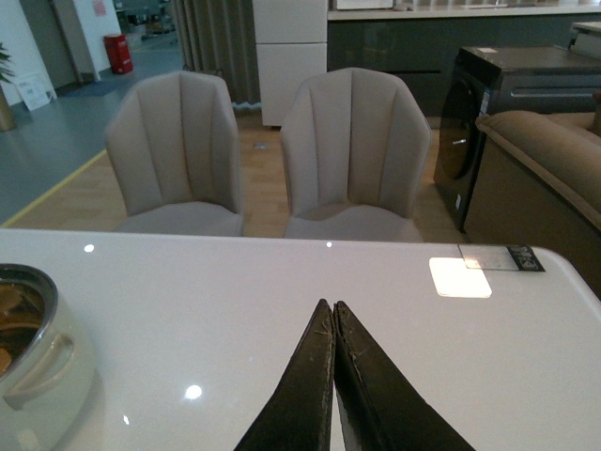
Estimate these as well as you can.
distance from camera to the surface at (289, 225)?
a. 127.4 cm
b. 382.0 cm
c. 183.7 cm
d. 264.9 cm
a.

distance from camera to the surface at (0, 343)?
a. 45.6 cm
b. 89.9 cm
a.

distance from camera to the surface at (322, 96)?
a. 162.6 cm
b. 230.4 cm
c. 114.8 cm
c.

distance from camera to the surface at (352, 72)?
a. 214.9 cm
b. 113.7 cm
b.

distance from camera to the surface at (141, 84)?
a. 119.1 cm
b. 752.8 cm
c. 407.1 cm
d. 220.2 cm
a.

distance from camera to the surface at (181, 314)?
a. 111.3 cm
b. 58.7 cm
b.

